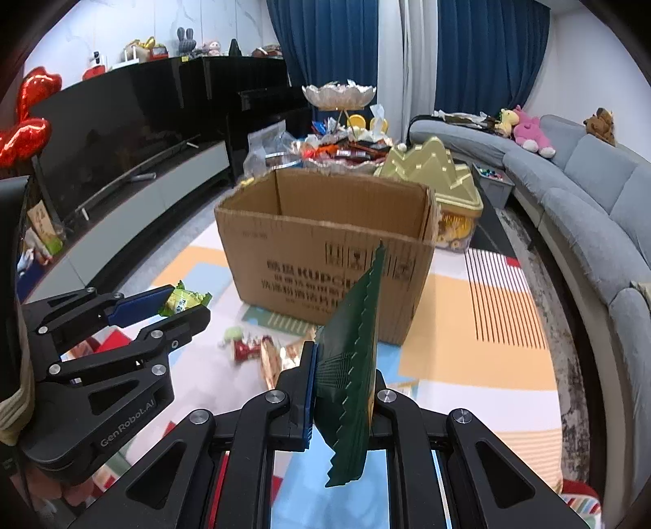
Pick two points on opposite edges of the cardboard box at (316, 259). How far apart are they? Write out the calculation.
True size ≈ 20.0 cm
Edge pixels: (301, 319), (338, 175)
Size in the image = √((338 − 301)² + (319 − 175)²) = 149 px
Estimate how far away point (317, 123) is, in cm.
86.9
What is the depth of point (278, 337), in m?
0.31
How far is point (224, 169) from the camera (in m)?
1.58
